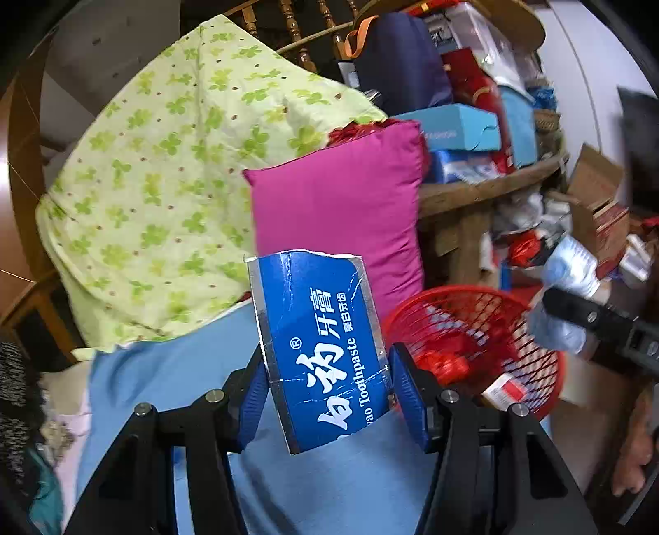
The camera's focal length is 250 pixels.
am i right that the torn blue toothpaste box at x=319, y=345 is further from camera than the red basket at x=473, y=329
no
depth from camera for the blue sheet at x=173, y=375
Its depth is about 54.1 cm.
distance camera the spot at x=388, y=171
Looks like 31.8 cm.
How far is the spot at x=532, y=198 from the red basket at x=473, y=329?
I'd say 91.7 cm.
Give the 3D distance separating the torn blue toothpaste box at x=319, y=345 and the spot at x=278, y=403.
3.0 cm or so.
